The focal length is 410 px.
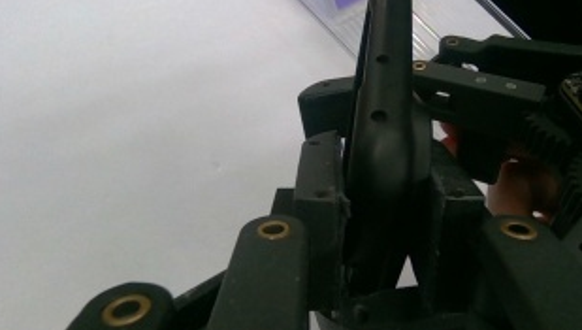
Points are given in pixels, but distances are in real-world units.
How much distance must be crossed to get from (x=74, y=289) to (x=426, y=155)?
20.1 cm

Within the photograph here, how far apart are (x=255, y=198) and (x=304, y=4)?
7.97 inches

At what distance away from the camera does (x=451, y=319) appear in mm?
77

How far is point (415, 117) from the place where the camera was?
8.4cm

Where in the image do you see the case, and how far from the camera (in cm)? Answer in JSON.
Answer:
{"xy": [387, 114], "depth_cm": 8.2}

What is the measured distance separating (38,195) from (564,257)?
24.8cm

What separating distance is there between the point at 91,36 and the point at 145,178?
0.375 ft

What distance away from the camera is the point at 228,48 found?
0.323 metres

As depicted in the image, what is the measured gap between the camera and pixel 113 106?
271 millimetres

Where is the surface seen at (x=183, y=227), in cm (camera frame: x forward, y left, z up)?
(24.6, 6.2, -3.6)

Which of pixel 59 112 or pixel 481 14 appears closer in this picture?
pixel 59 112

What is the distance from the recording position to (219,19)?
33.5 centimetres

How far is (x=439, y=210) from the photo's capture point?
73mm

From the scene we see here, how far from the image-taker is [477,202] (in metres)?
0.072

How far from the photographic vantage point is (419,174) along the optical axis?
8.0cm

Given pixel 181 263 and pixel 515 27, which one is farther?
pixel 515 27

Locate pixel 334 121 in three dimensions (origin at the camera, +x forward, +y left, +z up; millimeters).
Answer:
(157, -17, 17)

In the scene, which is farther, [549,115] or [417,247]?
[549,115]
